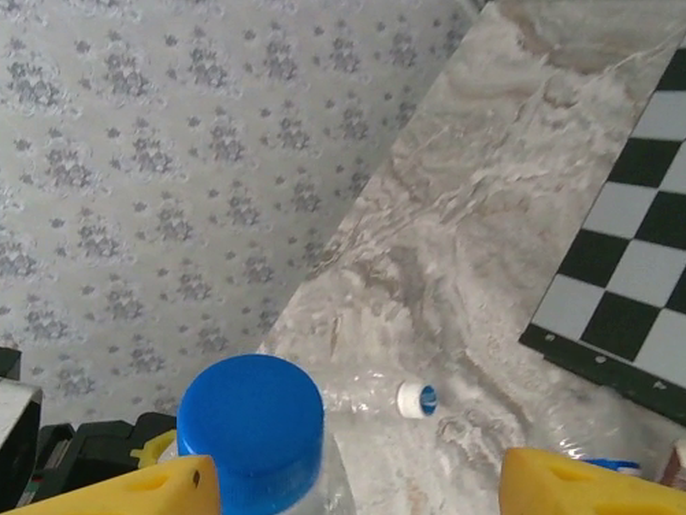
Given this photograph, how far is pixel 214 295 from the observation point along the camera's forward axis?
0.708m

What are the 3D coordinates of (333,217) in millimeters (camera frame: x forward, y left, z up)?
(751, 13, 56)

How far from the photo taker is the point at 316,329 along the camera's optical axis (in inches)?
24.88

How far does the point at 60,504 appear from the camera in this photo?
0.072m

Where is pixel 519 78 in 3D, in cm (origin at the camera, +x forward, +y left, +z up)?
(57.1, -18.9, 19.1)

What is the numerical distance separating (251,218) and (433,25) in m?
0.352

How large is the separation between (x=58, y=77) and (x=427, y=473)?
1.690ft

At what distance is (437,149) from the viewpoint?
24.30 inches

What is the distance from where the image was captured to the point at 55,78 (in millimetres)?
539

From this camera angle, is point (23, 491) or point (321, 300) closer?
point (23, 491)

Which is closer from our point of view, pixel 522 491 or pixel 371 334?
pixel 522 491

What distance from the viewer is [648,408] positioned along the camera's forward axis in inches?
12.41

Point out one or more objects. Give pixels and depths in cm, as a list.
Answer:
- blue cap (252,432): 11.0 cm

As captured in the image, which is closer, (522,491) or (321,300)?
(522,491)

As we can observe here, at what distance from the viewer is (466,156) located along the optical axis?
22.78 inches

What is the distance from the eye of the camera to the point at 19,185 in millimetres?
557

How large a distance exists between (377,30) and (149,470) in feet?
2.234

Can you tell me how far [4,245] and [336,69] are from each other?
427 mm
